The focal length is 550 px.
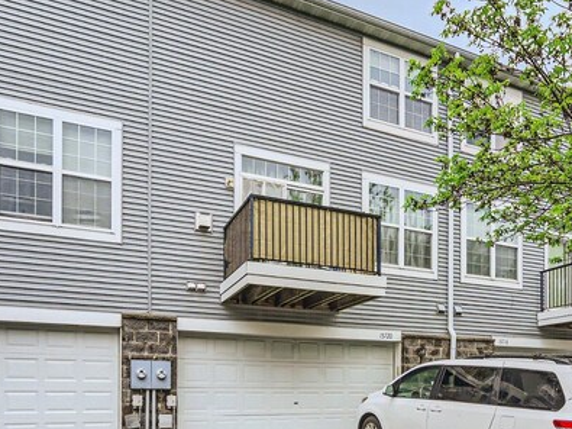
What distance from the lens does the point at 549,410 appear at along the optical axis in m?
5.39

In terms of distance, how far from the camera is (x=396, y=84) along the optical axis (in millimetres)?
11342

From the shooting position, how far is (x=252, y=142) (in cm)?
980

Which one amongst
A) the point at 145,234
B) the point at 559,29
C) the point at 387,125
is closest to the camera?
the point at 559,29

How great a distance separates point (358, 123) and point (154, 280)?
4.96 m

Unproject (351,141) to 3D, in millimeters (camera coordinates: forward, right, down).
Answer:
(10685, 1283, -1425)

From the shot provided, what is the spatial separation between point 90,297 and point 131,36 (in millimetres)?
4228

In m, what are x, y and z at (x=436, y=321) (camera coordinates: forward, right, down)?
(10.88, 3.06, 2.16)

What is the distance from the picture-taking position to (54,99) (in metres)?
8.56

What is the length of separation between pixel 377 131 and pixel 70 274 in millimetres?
6269

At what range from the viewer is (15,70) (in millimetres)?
8390

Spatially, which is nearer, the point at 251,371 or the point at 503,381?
the point at 503,381

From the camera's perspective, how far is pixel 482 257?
459 inches

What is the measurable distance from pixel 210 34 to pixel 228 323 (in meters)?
5.00

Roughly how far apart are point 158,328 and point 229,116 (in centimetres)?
378

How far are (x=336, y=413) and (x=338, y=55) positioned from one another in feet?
22.4

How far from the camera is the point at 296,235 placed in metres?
8.32

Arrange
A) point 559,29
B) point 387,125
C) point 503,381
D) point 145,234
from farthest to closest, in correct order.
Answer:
point 387,125, point 145,234, point 559,29, point 503,381

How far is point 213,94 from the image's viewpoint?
9615 millimetres

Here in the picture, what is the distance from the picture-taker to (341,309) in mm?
9828

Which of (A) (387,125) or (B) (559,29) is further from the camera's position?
(A) (387,125)

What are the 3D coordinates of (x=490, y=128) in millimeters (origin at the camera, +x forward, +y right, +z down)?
(7198, 2729, -1149)

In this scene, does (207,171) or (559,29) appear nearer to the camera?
(559,29)
